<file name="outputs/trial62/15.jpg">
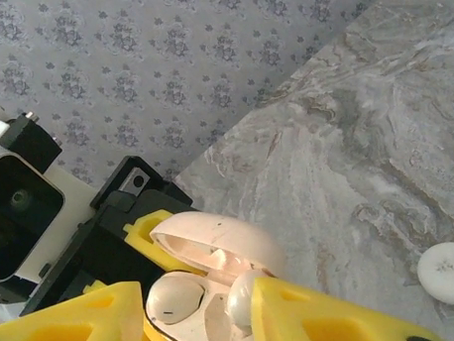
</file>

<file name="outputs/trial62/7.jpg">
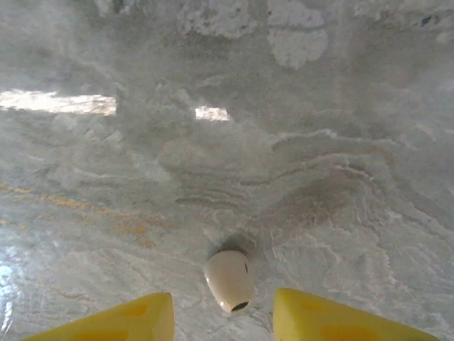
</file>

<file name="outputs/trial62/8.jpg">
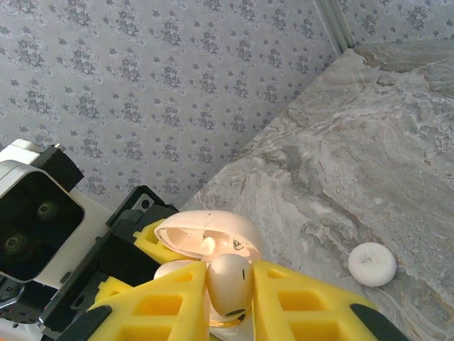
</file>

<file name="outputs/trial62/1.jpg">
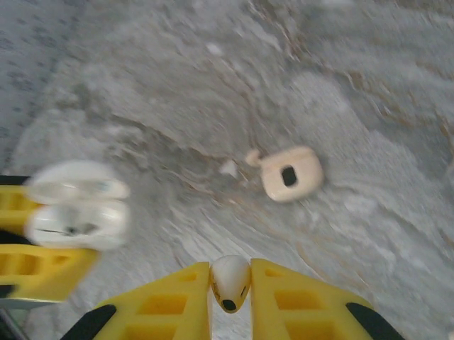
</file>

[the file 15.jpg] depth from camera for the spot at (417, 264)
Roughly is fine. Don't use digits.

thirty-six centimetres

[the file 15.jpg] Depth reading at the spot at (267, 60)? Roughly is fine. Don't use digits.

seventy centimetres

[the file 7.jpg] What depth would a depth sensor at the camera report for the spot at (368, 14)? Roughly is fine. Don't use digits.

seven centimetres

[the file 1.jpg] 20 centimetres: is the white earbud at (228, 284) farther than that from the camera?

no

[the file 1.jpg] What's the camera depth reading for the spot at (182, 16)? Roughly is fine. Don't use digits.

forty-three centimetres

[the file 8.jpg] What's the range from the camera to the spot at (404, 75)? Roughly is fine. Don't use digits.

fifty-one centimetres

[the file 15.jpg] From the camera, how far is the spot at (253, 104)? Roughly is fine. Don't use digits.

seventy-three centimetres

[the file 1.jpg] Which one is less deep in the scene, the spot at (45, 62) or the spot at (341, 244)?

the spot at (341, 244)

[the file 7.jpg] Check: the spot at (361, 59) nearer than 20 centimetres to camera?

yes

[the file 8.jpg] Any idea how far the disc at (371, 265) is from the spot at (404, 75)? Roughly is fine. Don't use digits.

thirty-nine centimetres

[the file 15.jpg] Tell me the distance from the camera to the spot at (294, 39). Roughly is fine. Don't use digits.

seventy centimetres

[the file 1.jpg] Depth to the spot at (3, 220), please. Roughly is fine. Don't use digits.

fifteen centimetres

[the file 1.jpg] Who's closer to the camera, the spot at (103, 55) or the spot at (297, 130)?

the spot at (297, 130)

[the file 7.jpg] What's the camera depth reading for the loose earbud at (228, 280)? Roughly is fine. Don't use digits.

eleven centimetres

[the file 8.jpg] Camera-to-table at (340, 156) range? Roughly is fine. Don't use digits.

forty-seven centimetres

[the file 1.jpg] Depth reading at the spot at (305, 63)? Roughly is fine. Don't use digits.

thirty centimetres

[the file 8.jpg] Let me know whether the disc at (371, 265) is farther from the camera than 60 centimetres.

no

